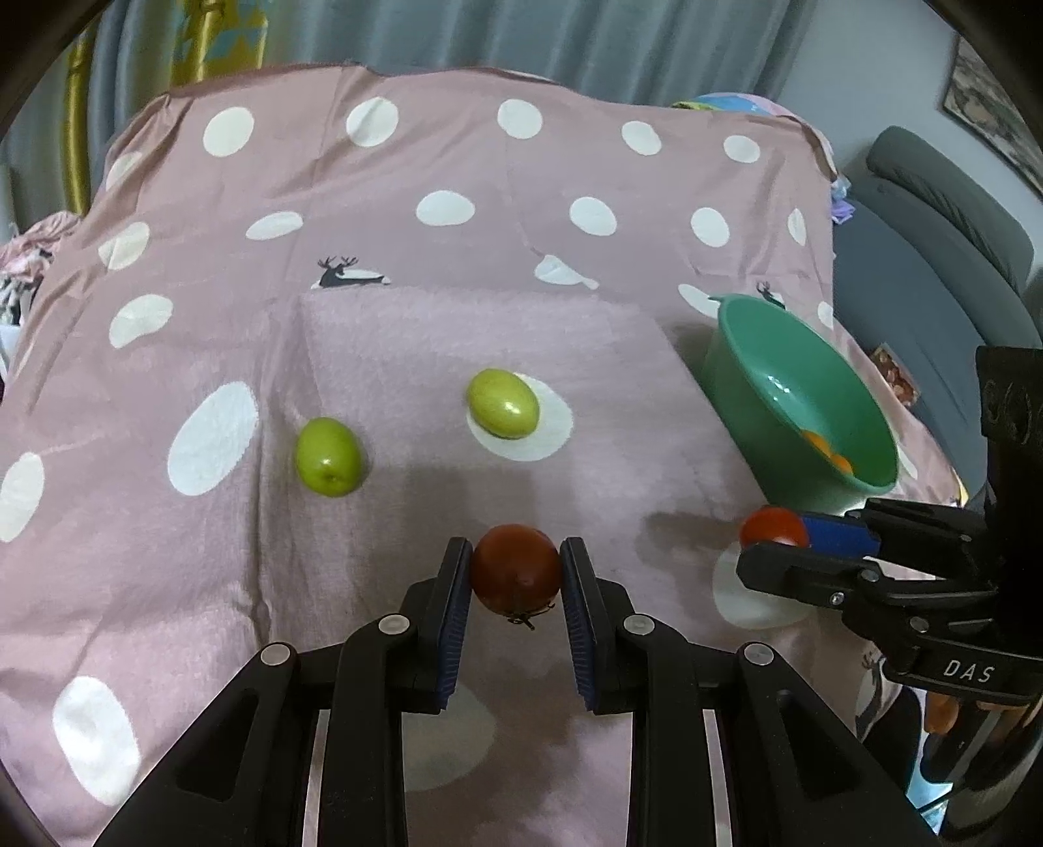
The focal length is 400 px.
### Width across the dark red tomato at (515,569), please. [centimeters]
2.7 centimeters

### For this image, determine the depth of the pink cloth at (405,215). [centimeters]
The depth is 39.3 centimeters.

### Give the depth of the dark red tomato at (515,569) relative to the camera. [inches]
That's 4.2 inches.

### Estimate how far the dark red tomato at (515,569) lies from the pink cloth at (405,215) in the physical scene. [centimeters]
Around 43.2 centimeters, point to point.

